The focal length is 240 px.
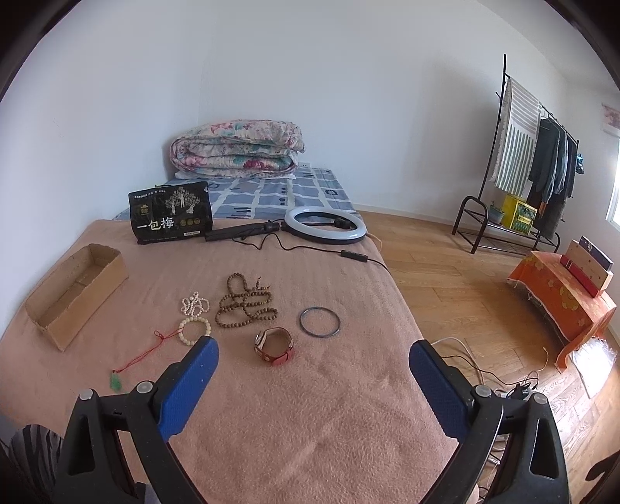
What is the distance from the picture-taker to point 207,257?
1.742 feet

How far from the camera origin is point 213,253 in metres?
0.55

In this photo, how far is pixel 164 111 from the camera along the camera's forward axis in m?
0.90

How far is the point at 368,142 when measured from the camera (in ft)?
5.13

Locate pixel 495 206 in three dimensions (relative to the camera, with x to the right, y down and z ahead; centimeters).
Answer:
(157.9, -54.4, 154.8)

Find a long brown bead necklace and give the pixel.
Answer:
[244,304]

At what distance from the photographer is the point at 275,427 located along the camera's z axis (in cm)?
24.7

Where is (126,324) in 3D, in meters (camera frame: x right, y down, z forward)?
(-0.335, 0.099, 0.327)

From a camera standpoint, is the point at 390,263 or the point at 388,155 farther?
the point at 388,155

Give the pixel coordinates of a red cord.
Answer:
(159, 341)

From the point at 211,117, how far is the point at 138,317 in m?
1.62

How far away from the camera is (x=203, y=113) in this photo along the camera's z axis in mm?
1336

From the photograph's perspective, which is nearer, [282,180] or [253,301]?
[253,301]

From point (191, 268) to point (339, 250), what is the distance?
0.37 meters

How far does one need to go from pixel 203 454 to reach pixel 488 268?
182.8 centimetres

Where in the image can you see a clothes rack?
[493, 143]

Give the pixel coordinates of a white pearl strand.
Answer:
(195,302)

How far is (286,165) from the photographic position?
1203 millimetres

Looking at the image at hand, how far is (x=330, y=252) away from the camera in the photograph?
24.02 inches

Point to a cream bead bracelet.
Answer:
[195,330]

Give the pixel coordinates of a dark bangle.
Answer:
[320,322]

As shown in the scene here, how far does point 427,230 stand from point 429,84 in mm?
1221

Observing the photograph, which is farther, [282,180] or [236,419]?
[282,180]
